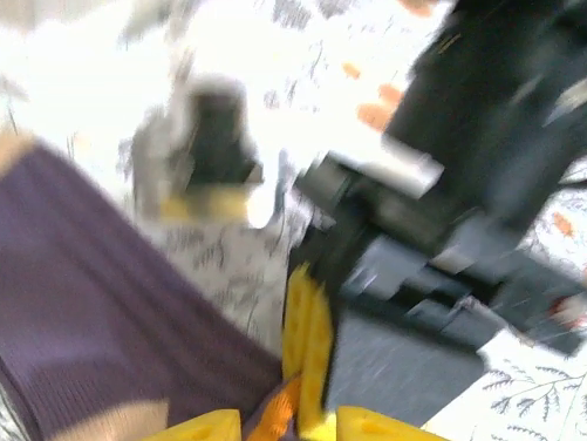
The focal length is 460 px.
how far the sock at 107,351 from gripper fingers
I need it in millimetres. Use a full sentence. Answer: The gap from the gripper tips to the sock at 107,351 is around 105 mm.
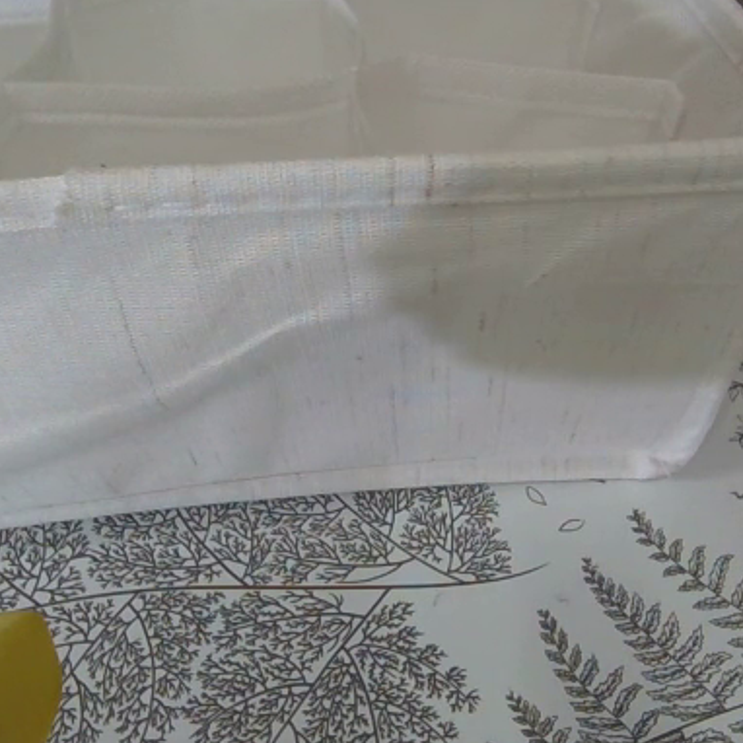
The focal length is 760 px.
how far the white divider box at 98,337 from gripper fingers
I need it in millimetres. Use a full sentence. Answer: The gap from the gripper tips to the white divider box at 98,337 is around 87 mm.
